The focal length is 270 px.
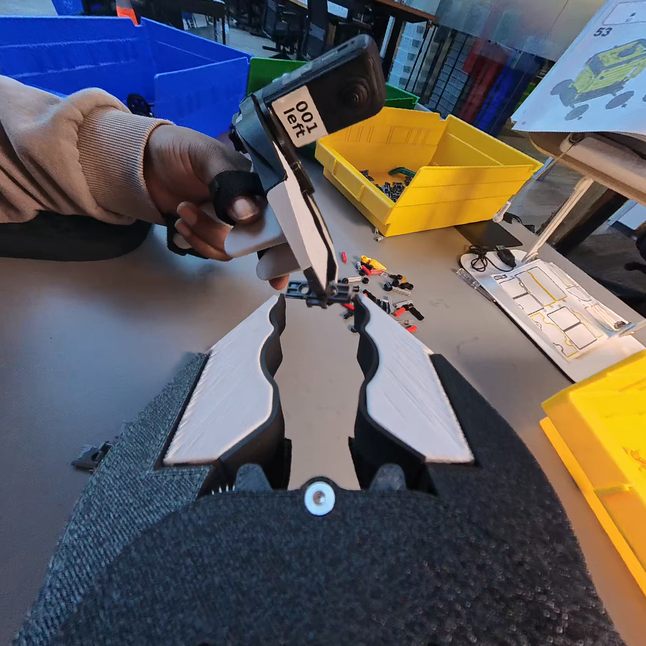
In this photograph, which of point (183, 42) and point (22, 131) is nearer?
point (22, 131)

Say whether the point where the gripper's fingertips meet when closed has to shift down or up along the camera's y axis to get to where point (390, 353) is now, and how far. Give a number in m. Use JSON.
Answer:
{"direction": "down", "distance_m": 0.025}

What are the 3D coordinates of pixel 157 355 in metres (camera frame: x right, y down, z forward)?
(-0.129, 0.025, 0.211)

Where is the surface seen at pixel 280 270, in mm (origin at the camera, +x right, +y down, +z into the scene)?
(-30, -37, 192)

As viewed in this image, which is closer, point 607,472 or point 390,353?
point 390,353

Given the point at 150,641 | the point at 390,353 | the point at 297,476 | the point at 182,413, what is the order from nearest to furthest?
the point at 150,641
the point at 182,413
the point at 390,353
the point at 297,476

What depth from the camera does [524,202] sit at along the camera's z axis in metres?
2.663

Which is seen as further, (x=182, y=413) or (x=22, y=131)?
(x=22, y=131)

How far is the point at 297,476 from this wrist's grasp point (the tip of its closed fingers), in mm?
120

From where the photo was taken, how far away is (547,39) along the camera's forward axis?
10.064ft

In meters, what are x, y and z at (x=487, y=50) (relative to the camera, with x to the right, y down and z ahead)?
(2.243, -3.720, 3.707)

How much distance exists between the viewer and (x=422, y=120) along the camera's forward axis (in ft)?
1.643

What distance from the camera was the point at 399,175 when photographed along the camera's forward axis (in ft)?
1.792

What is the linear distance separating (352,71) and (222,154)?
0.338 ft

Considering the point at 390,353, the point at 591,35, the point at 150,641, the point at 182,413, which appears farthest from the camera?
the point at 591,35

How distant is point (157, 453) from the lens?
0.206ft

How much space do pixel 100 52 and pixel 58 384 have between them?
0.557 m

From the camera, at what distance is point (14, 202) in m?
0.214

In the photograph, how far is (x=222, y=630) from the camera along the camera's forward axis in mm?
38

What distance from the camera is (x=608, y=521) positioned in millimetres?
192

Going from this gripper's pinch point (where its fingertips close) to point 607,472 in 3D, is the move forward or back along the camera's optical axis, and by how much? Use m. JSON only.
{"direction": "forward", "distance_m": 0.028}

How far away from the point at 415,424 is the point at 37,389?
24.0cm

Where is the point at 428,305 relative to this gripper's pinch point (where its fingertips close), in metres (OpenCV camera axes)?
(0.123, -0.006, 0.164)

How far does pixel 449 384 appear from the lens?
3.21 inches

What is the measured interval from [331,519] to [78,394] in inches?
8.39

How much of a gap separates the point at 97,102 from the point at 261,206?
15.9cm

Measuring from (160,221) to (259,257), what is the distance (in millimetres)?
98
